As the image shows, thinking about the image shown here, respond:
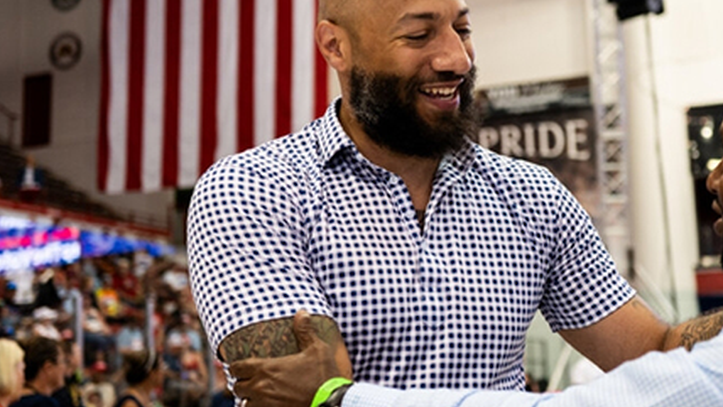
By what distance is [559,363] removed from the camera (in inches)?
433

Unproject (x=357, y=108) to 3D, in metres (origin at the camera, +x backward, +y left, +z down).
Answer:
(-1.85, 0.01, -0.16)

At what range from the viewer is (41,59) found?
21779mm

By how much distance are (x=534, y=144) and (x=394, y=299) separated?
12411 mm

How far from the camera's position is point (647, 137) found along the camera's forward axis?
1381 centimetres

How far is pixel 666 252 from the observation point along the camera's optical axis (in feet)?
43.7

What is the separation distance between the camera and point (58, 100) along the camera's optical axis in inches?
850

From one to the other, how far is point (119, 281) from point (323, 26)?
650 inches

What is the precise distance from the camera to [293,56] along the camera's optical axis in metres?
9.77

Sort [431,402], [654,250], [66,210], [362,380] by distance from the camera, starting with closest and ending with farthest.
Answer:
[431,402], [362,380], [654,250], [66,210]

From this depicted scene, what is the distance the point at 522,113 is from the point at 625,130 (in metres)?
1.51

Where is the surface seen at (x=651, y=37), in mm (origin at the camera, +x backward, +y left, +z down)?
(-13926, -3638, -2084)

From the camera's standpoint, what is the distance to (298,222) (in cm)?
166

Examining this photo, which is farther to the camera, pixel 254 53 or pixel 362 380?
pixel 254 53

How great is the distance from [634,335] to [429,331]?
478 millimetres

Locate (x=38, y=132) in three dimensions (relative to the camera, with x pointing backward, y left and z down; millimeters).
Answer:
(-21868, 6125, -1339)

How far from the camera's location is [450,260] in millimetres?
1674

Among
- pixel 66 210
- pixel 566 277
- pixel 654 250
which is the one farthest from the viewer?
pixel 66 210

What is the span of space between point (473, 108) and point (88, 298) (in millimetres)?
14691

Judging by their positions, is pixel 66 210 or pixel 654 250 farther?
pixel 66 210

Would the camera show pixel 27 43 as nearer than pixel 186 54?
No

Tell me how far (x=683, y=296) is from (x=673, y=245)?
723 millimetres

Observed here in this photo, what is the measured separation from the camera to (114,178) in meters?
10.9
